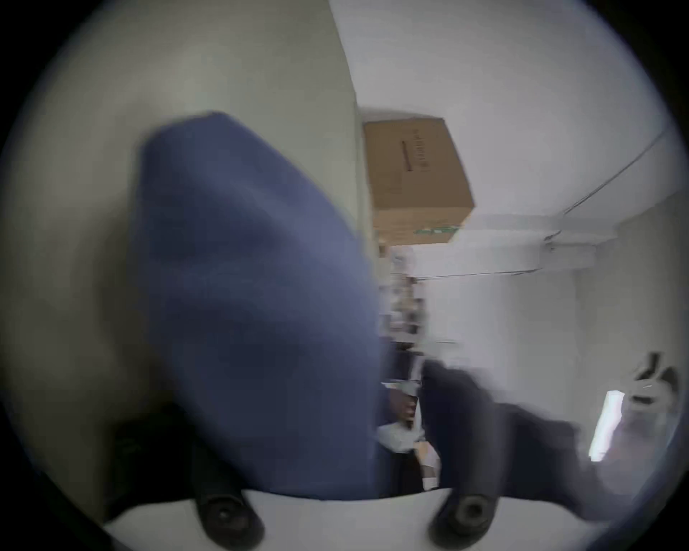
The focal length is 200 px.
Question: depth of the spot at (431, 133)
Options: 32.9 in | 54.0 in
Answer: 32.9 in

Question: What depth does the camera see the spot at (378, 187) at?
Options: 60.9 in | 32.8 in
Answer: 32.8 in

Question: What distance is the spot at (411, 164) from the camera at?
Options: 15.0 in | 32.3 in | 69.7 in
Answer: 32.3 in

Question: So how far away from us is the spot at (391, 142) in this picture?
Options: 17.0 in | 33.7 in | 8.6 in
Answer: 33.7 in

